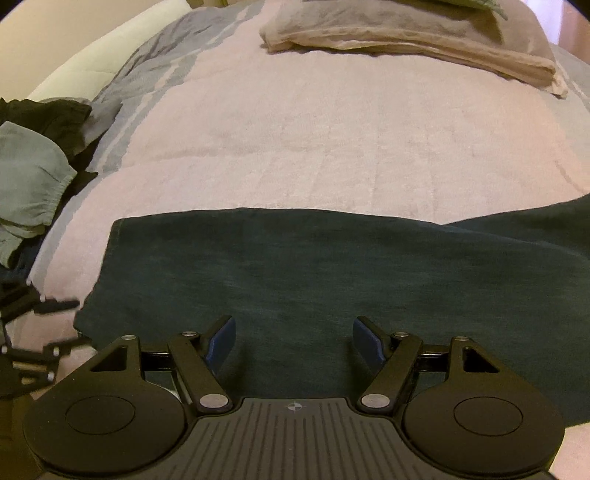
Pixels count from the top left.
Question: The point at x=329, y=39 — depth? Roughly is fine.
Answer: 43 cm

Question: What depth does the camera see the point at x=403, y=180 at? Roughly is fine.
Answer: 26 cm

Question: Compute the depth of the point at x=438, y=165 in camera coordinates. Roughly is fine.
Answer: 26 cm

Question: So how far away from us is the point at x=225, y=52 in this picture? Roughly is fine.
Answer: 55 cm

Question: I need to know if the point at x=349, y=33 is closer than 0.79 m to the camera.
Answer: yes

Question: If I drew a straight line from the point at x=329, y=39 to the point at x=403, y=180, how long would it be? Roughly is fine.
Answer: 41 cm

